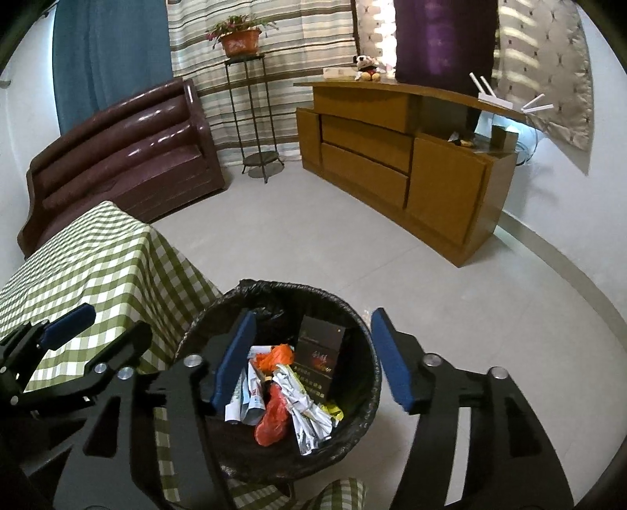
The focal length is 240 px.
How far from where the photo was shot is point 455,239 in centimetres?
86.5

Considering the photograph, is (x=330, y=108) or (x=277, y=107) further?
(x=277, y=107)

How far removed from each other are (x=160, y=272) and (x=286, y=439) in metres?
0.266

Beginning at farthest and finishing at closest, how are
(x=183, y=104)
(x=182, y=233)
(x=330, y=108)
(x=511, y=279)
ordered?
(x=183, y=104) → (x=182, y=233) → (x=330, y=108) → (x=511, y=279)

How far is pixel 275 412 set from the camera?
0.229 metres

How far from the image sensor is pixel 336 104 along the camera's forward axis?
1.068 metres

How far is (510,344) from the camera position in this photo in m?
0.612

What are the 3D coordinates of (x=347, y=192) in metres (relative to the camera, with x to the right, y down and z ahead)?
(0.203, -0.368, 1.445)

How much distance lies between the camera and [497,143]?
72.5 cm

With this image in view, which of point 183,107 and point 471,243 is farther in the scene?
point 183,107

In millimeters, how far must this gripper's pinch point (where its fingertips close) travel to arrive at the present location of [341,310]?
130

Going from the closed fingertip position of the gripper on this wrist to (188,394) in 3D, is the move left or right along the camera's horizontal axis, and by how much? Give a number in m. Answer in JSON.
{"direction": "left", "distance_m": 0.038}

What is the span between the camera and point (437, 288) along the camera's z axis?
858 millimetres

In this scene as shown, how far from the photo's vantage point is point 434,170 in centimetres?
80.7

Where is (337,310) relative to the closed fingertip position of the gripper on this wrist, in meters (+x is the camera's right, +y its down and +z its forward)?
(0.024, 0.027, 0.128)

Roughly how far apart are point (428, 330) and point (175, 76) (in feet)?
8.499

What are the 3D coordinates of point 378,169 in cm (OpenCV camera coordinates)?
(31.2, -39.9, 108.6)

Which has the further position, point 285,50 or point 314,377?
point 285,50

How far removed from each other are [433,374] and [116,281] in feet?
0.936

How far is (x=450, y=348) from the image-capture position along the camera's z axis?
665mm

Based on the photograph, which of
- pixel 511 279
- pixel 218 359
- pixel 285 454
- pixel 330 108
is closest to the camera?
pixel 218 359

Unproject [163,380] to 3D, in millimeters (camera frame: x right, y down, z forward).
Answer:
(-50, 43, 61)

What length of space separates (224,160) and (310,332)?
6.992 ft

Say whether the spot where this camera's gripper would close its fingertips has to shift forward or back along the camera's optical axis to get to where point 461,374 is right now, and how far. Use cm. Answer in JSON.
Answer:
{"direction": "back", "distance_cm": 6.3}

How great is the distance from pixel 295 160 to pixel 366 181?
3.018ft

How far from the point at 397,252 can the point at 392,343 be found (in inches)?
39.66

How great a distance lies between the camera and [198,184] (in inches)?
60.10
